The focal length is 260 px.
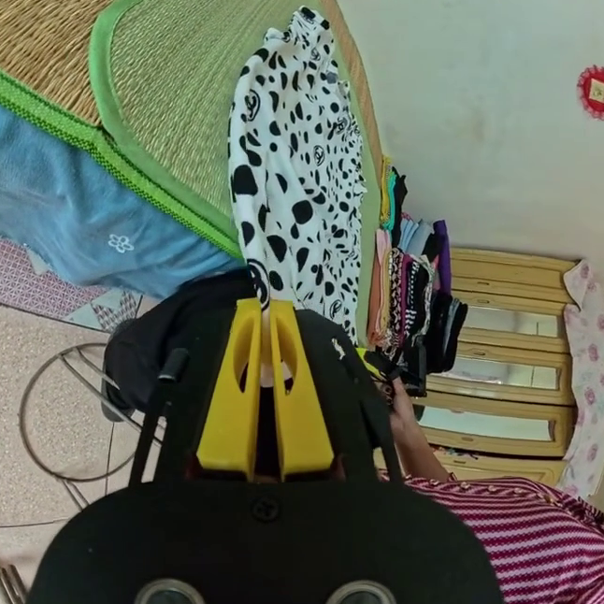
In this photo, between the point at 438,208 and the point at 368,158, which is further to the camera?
the point at 438,208

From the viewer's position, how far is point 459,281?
6.320ft

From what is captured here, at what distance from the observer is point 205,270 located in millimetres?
263

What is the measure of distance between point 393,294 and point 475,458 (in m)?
1.514

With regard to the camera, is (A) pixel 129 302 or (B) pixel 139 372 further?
(A) pixel 129 302

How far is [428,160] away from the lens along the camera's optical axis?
126.1 cm

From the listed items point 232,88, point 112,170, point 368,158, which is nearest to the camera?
point 112,170

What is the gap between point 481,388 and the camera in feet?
5.510

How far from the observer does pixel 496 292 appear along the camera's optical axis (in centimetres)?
176.4

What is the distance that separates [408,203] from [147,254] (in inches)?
71.15

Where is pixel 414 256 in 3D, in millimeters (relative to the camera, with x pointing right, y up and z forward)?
(490, 196, 1089)

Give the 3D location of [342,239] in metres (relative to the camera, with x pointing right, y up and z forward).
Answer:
(0.090, 0.136, 0.569)

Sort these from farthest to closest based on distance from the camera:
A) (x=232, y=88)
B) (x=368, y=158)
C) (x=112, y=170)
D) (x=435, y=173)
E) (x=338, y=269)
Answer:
1. (x=435, y=173)
2. (x=368, y=158)
3. (x=338, y=269)
4. (x=232, y=88)
5. (x=112, y=170)

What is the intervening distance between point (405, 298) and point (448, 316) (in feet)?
1.871

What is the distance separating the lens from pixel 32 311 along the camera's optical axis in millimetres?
424

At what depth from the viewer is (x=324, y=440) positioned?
2.60 inches

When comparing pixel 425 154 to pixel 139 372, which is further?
pixel 425 154

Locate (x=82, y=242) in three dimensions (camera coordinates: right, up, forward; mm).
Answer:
(-186, 54, 173)

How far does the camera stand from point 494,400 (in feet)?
5.309

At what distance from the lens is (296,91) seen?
1.147 feet

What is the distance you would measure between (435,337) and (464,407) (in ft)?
2.685

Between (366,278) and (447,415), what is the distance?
4.737 feet

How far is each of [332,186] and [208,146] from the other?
41.0 centimetres
